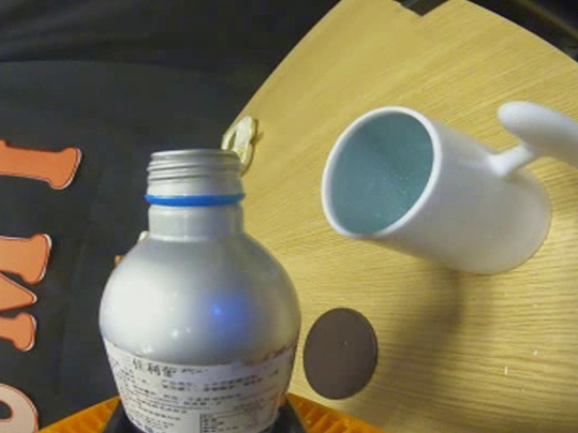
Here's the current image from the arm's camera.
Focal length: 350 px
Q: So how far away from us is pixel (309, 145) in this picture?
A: approximately 0.356 meters
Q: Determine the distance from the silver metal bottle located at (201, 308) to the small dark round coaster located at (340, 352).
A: approximately 0.174 meters
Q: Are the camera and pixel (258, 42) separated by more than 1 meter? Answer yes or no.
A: no
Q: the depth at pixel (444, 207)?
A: approximately 0.104 meters
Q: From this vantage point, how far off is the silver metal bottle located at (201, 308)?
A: approximately 0.083 meters
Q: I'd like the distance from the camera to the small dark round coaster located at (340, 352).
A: approximately 0.226 meters
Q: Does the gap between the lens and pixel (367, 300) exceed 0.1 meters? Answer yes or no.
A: yes
